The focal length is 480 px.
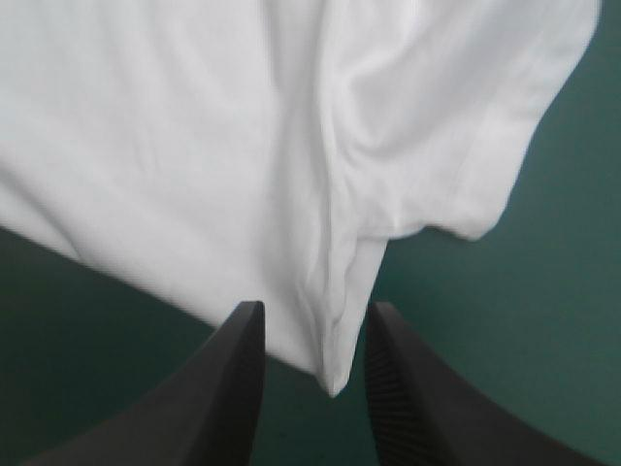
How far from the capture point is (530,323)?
0.21 m

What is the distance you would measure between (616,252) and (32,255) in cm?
26.7

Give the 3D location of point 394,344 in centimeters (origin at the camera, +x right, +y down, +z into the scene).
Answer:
(1.7, 2.7, 9.5)

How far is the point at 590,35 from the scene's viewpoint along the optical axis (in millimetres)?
204

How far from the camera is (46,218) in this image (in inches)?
9.01

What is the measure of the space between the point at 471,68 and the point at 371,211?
0.241 feet

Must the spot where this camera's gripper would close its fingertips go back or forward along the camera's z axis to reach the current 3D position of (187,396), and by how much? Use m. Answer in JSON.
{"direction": "back", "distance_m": 0.046}

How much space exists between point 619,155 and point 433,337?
4.36 inches

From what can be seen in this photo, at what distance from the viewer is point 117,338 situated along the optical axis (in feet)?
0.76

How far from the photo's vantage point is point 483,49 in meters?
0.20

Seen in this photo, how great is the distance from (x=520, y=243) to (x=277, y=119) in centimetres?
12.0

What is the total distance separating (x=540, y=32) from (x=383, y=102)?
0.07m

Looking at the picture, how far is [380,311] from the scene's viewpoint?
4.40 inches

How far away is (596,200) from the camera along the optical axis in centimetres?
20.7

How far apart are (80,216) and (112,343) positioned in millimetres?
62

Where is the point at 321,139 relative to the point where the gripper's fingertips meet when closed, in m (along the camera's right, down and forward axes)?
(0.004, -0.062, 0.078)

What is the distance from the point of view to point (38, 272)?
23.5cm

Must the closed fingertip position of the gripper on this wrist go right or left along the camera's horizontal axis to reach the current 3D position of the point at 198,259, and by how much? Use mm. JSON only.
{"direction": "left", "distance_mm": 53}

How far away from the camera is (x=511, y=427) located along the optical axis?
0.07 metres

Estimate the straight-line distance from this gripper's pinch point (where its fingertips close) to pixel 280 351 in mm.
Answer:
100

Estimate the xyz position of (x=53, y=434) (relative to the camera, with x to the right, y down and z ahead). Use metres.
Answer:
(-0.123, 0.108, 0.233)

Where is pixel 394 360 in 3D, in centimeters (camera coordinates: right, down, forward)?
(1.6, 2.8, 9.0)
